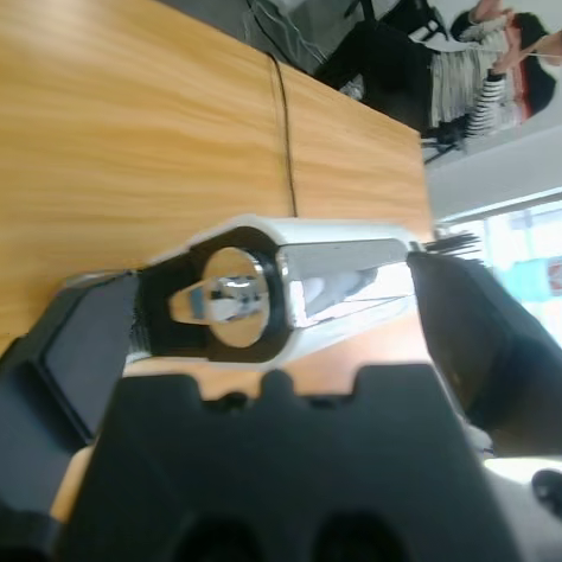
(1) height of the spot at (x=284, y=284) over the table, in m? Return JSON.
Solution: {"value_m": 0.209}
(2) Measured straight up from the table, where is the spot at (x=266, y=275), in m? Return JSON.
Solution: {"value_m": 0.198}
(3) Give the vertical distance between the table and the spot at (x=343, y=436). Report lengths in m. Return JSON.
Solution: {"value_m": 0.312}
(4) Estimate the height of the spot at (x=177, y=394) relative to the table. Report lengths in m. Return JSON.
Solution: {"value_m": 0.289}
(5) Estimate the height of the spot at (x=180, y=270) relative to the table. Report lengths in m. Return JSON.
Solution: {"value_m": 0.099}
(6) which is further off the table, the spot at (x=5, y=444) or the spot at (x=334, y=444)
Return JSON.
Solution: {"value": "spot at (x=334, y=444)"}
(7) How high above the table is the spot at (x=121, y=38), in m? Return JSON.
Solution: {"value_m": 0.000}
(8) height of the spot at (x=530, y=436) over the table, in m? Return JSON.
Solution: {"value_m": 0.326}
